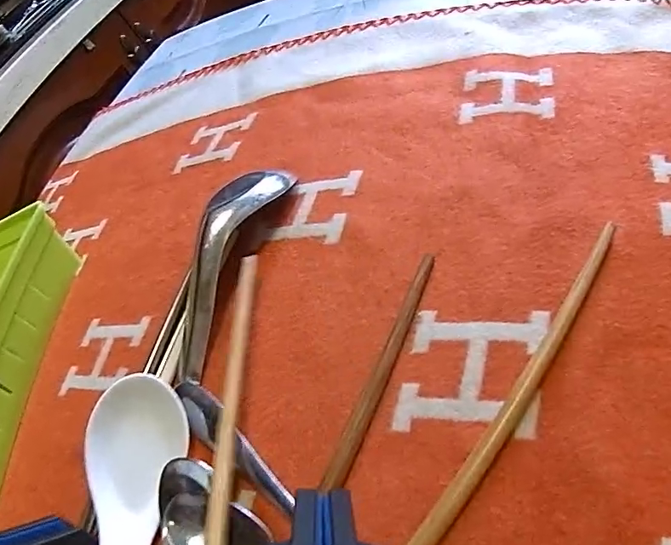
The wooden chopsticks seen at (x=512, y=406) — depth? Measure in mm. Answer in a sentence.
It's 144 millimetres away.

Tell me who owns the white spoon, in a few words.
Can't tell from the photo.

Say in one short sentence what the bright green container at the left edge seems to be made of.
It seems to be made of plastic.

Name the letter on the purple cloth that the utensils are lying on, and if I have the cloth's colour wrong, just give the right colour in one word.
Orange

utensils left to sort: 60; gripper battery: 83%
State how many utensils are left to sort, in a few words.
60 utensils

